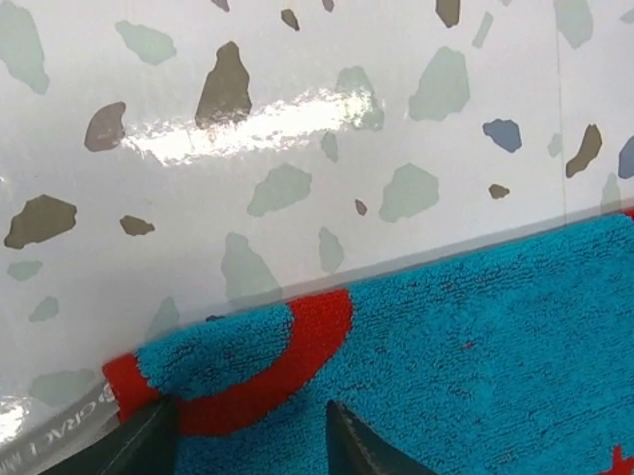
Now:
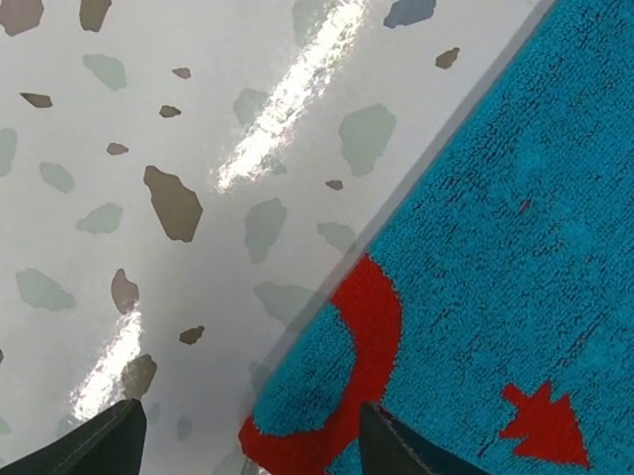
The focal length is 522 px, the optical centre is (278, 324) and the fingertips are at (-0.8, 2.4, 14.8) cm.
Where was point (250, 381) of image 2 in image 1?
[153, 314]
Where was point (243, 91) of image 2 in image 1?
[357, 67]
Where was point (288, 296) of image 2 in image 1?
[252, 268]
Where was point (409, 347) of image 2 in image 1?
[312, 393]
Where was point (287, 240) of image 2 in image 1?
[289, 218]
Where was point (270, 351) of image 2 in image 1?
[197, 304]
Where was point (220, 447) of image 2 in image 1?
[67, 358]
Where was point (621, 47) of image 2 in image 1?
[587, 285]
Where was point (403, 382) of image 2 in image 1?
[286, 421]
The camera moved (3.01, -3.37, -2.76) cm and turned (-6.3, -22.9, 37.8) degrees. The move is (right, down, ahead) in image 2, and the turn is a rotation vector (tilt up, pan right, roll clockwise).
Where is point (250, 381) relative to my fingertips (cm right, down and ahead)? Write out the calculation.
In image 1: (153, 314)
Lens distortion: small
With the camera's turn undone = (153, 314) rotated by (6.3, 22.9, -37.8) degrees = (351, 271)
Shift in y = 271 - 381 = -110 px
Pixels from centre = 271 - 324 = -53 px
Depth = (focal length · move down - pixels from centre · move ahead) / shift = (522 · (-3.37) - (-53) · (-2.76)) / (-110) = (-1759.14 - 146.28) / (-110) = -1905.42 / (-110) = 17.3 cm
Right of the camera = (x - centre x) · depth / focal length = (250 - 278) · 17.3 / 522 = -0.9 cm
Down from the camera = (y - centre y) · depth / focal length = (381 - 324) · 17.3 / 522 = 1.9 cm
Offset = (right, down, depth) - fingertips = (-0.9, 1.9, 17.3) - (-0.8, 2.4, 14.8) = (-0.1, -0.5, 2.5) cm
Would the fingertips close on that exact spot? no
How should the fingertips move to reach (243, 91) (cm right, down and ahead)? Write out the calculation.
In image 1: (357, 67)
Lens distortion: small
With the camera's turn undone = (357, 67) rotated by (6.3, 22.9, -37.8) degrees = (357, -95)
Shift in y = -95 - 91 = -186 px
Pixels from centre = -95 - 324 = -419 px
Depth = (focal length · move down - pixels from centre · move ahead) / shift = (522 · (-3.37) - (-419) · (-2.76)) / (-186) = (-1759.14 - 1156.44) / (-186) = -2915.58 / (-186) = 15.7 cm
Right of the camera = (x - centre x) · depth / focal length = (243 - 278) · 15.7 / 522 = -1.1 cm
Down from the camera = (y - centre y) · depth / focal length = (91 - 324) · 15.7 / 522 = -7.0 cm
Offset = (right, down, depth) - fingertips = (-1.1, -7.0, 15.7) - (-0.8, 2.4, 14.8) = (-0.3, -9.4, 0.9) cm
Would the fingertips close on that exact spot? no
